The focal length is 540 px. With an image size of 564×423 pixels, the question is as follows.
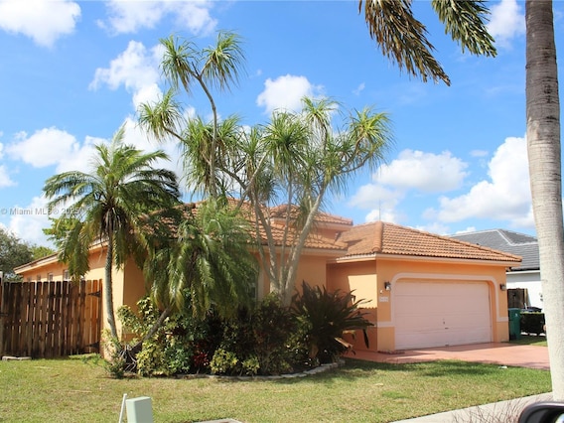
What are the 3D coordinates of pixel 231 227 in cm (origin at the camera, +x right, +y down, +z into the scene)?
(-111, 36, 1192)

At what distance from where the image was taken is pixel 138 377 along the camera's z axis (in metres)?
11.6

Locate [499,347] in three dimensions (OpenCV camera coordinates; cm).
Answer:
(756, 470, 1895)

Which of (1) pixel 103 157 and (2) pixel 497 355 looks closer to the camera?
(1) pixel 103 157

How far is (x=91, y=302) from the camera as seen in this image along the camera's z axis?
15.5 metres

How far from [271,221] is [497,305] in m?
9.48

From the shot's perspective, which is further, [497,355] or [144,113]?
[497,355]

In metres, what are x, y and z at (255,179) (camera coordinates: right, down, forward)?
(-0.69, -0.85, 14.18)

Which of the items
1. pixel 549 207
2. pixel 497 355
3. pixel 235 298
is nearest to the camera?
pixel 549 207

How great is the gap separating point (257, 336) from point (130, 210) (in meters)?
3.99

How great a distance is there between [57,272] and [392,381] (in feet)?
47.8

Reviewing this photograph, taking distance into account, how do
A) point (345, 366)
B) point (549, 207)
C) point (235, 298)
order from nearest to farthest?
point (549, 207) → point (235, 298) → point (345, 366)

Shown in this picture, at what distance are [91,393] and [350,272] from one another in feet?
34.7

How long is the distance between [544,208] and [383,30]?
4149 mm

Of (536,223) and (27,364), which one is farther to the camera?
(27,364)

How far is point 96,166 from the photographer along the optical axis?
474 inches

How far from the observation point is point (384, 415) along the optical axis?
837cm

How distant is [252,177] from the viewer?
13.7 m

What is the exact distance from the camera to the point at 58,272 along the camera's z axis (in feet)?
68.0

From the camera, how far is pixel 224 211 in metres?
12.3

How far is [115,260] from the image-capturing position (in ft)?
40.5

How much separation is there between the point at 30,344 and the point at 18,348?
1.04 ft

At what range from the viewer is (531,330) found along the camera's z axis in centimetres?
2373
